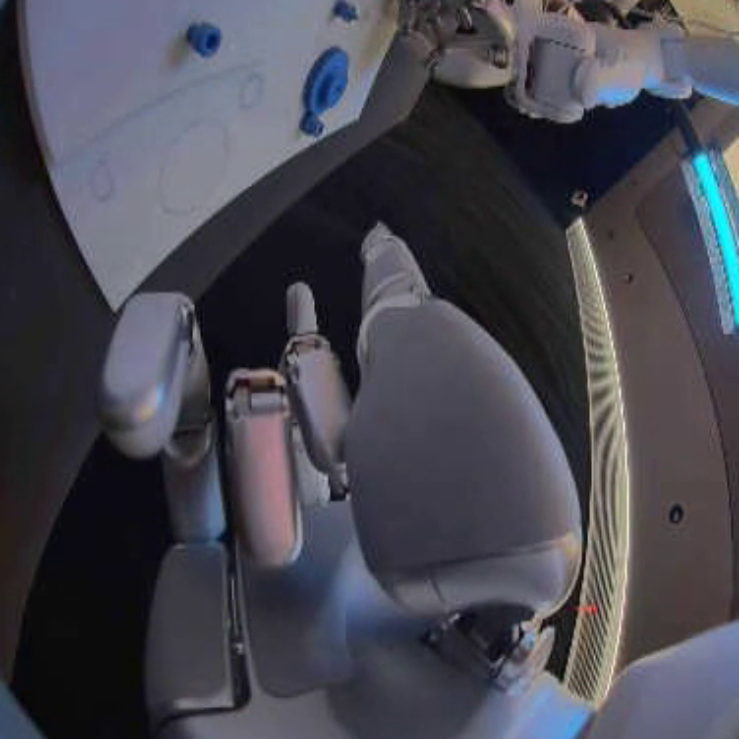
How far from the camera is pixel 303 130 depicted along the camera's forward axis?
226mm

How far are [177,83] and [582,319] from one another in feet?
7.45

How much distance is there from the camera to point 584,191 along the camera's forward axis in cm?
188.9

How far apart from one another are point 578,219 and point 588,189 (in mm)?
280

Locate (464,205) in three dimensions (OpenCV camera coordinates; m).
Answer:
(0.546, -0.741, 1.334)

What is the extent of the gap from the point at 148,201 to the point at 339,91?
0.20 metres

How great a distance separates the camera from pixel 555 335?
53.56 inches

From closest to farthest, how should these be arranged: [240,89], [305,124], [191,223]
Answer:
[240,89] → [191,223] → [305,124]

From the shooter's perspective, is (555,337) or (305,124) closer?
(305,124)

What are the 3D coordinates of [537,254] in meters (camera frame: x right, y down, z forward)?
(1.193, -0.632, 1.581)

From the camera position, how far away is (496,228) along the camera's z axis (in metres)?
1.41

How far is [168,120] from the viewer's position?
96mm

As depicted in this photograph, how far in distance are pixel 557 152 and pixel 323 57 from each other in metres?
2.92

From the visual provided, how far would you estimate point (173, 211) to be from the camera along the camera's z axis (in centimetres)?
14.6

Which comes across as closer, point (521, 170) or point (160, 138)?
point (160, 138)

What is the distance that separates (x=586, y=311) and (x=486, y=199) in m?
1.04

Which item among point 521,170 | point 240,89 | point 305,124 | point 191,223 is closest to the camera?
point 240,89

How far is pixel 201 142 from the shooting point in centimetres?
13.0

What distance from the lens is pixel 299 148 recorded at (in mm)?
256

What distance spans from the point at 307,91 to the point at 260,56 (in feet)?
0.26

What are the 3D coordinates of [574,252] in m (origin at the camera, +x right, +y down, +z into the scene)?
(1.915, -0.832, 1.927)

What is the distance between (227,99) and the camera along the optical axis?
0.406ft
